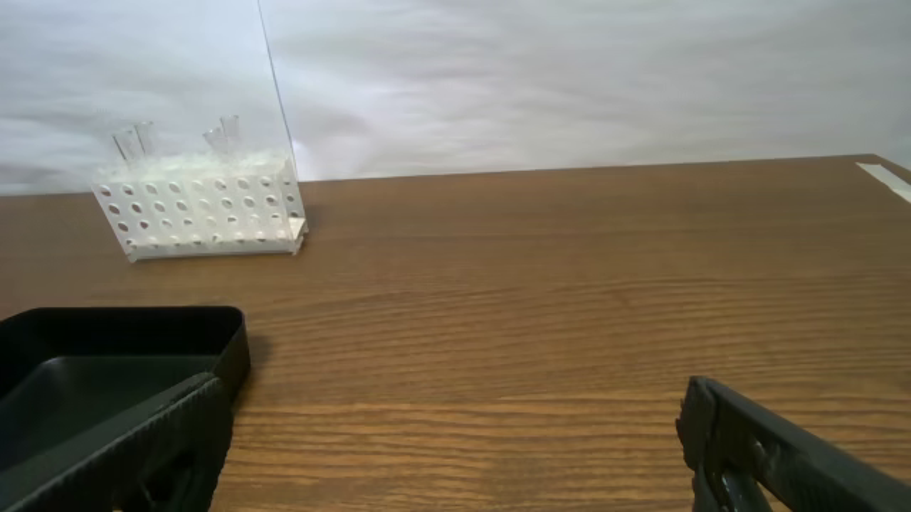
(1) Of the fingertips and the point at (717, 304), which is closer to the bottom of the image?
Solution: the fingertips
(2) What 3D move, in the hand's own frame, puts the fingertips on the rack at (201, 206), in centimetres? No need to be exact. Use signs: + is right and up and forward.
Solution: -25, -9, 34
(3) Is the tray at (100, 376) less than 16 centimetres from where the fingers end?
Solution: no
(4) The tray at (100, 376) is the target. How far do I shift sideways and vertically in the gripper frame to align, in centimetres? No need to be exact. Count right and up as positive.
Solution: -26, -16
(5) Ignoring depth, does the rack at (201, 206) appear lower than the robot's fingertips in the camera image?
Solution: no
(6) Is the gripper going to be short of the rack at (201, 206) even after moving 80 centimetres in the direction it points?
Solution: no
